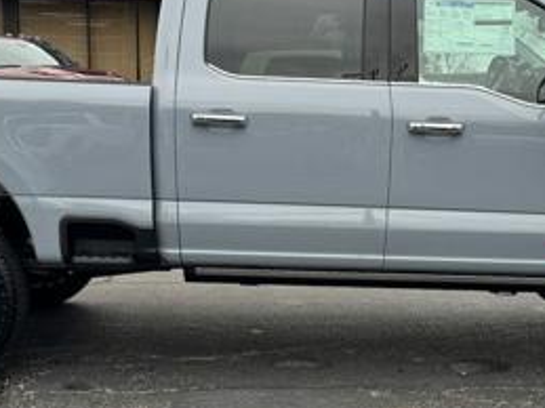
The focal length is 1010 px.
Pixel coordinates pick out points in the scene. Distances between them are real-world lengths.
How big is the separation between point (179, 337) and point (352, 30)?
2.23 metres

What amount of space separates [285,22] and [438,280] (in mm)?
1502

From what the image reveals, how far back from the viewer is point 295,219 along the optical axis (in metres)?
5.00

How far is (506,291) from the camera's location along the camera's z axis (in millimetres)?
5127

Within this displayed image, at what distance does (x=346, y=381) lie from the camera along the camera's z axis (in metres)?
5.26

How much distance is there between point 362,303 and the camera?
7.09 metres

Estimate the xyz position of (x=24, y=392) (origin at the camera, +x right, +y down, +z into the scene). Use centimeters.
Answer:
(-124, 95, 506)

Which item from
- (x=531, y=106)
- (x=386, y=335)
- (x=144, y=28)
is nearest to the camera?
(x=531, y=106)

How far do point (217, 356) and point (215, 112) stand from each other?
154 centimetres

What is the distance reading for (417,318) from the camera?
6.66 meters

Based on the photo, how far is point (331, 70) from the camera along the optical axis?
5032mm

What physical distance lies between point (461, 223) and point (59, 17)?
2007cm

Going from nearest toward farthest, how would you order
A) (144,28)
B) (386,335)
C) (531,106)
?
1. (531,106)
2. (386,335)
3. (144,28)

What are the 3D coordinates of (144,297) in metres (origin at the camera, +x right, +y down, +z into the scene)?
(-0.94, 0.69, 7.39)

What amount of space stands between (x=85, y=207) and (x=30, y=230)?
303 millimetres

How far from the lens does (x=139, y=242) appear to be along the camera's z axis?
5.11 meters

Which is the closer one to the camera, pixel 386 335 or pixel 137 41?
pixel 386 335

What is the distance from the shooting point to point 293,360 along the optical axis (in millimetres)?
5640

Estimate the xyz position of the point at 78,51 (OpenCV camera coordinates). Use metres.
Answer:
(-4.45, -3.50, 23.78)

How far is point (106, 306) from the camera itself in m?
7.09

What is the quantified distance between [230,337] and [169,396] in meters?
1.20

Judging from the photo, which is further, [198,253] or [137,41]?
[137,41]

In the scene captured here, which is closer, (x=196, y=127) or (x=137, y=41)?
(x=196, y=127)
